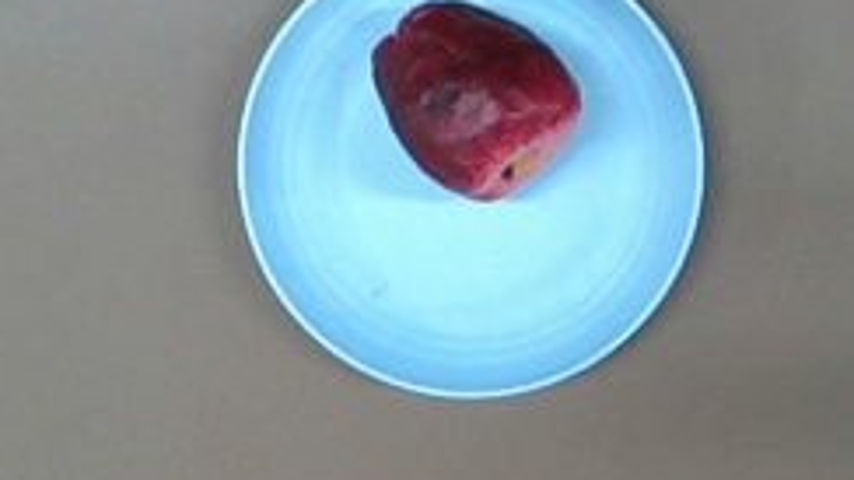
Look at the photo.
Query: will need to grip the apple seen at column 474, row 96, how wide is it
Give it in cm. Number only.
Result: 8.2
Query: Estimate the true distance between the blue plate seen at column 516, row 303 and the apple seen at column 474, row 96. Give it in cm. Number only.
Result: 11.5
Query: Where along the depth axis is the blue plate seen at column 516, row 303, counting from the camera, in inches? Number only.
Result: 23.9
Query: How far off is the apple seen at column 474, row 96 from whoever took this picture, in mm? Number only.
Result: 529
